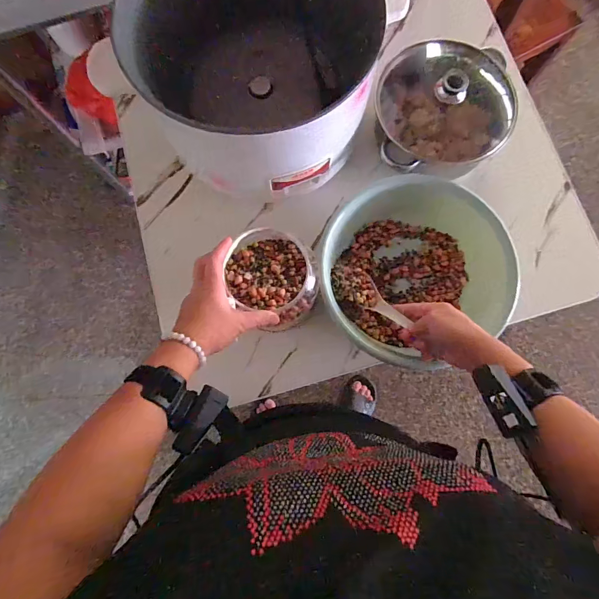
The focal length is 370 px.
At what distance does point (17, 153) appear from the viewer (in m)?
1.43

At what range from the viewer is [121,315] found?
56.22 inches

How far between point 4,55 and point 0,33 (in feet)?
0.15

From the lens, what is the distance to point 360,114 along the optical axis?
56.9 centimetres

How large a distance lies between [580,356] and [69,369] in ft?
6.25

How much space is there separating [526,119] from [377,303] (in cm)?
45.5

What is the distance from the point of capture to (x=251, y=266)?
55.4 centimetres

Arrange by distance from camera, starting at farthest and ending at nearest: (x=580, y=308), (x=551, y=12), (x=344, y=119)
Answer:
(x=580, y=308), (x=551, y=12), (x=344, y=119)

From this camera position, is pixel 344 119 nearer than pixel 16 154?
Yes

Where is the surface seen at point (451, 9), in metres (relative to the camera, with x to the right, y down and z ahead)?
(0.323, -0.617, 0.768)

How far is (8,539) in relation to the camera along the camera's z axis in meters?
0.27

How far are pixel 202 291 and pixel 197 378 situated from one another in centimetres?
20.8

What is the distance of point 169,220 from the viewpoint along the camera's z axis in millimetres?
719

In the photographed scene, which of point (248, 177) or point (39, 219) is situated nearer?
point (248, 177)

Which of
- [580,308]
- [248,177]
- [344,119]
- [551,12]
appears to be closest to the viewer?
[344,119]

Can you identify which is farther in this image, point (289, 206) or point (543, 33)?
point (543, 33)

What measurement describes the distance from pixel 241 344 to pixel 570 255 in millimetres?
613

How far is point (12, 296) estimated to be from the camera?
1.45 m

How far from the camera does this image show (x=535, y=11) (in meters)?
1.17

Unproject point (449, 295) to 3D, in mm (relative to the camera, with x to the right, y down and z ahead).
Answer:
(260, -8, 644)

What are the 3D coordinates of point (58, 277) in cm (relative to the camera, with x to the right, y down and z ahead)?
(-93.3, -8.8, 146.6)

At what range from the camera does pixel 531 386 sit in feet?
1.30

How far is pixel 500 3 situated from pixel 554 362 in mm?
1171
